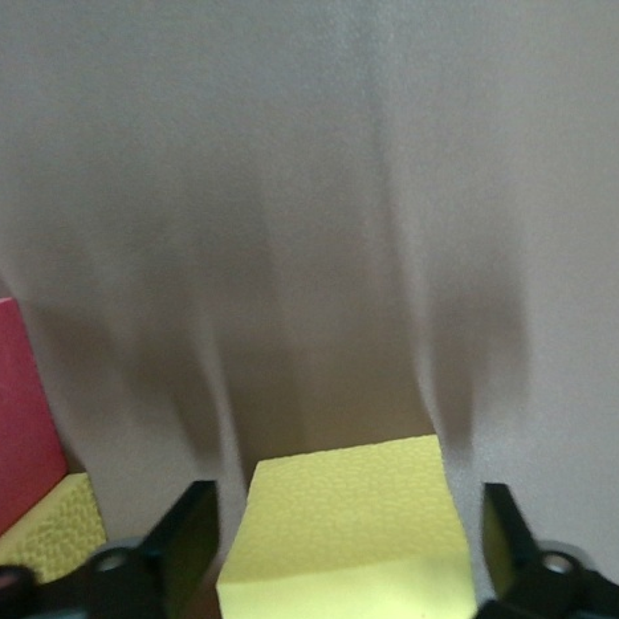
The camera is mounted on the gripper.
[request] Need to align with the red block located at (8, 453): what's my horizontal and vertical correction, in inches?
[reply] 3.7 to the left and 1.1 up
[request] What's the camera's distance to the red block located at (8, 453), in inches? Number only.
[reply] 5.6
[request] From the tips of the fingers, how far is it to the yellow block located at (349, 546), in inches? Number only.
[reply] 1.9
